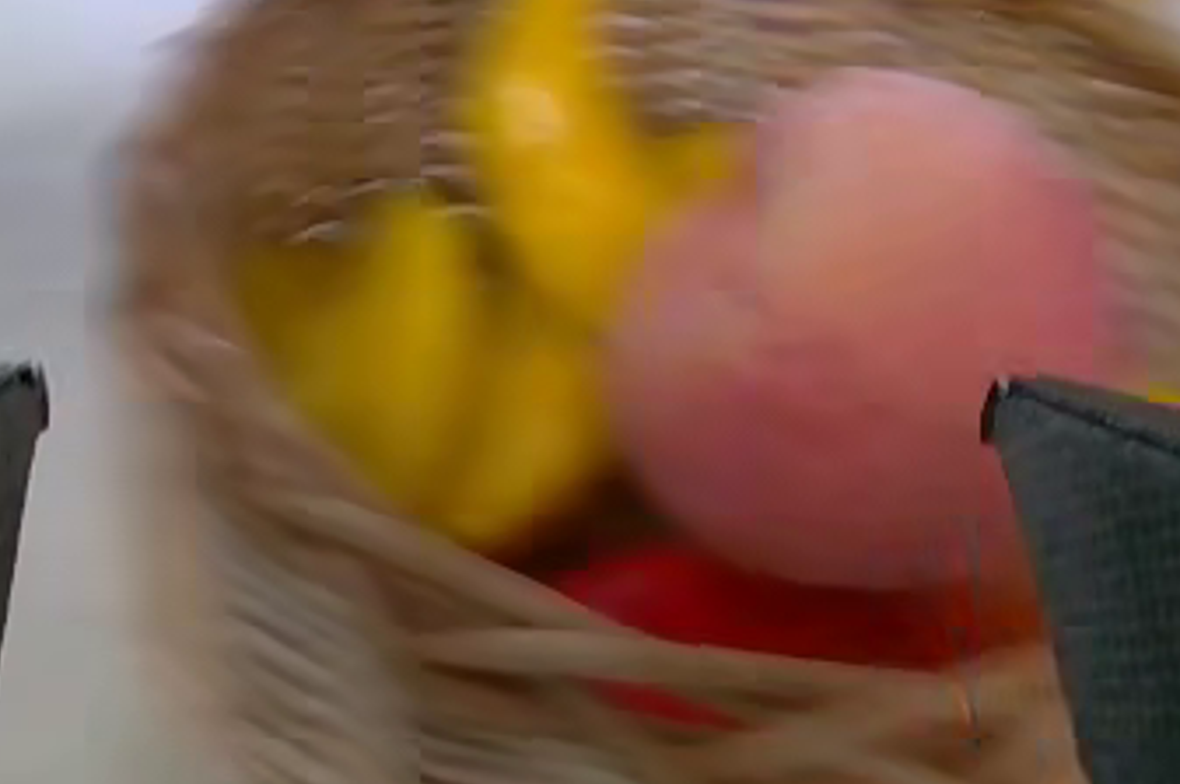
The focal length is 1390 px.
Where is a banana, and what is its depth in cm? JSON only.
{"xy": [565, 169], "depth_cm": 23.4}
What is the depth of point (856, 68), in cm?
28.8
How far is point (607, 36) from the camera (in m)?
0.292
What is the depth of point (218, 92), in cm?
21.3
